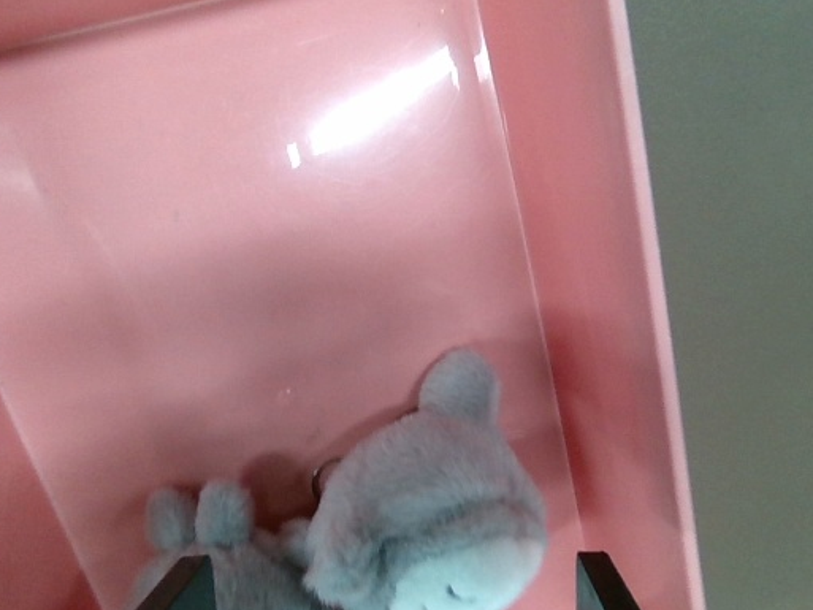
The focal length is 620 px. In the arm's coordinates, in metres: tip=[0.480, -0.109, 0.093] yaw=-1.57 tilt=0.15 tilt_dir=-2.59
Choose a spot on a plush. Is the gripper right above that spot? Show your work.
Plush: pixel (419, 529)
Where the gripper would land: (392, 493)
Offset right in the picture ≈ 0.008 m
Offset up in the picture ≈ -0.009 m
Picture right, in the arm's axes = (cos(yaw), sin(yaw)) = (cos(-1.57), sin(-1.57)) = (0.001, -1.000)
Picture up, in the arm's axes = (-sin(yaw), cos(yaw)) = (1.000, 0.001)
Move = offset right · picture right + offset up · picture up = 0.008 · (0.001, -1.000) + (-0.009) · (1.000, 0.001) = (-0.009, -0.008) m
Target = tip + move = (0.480, -0.109) + (-0.009, -0.008) = (0.471, -0.117) m
Length of the move = √((-0.009)² + (-0.008)²) = 0.012 m
Lined up (within 0.02 m)? 0.012 < 0.02, so yes
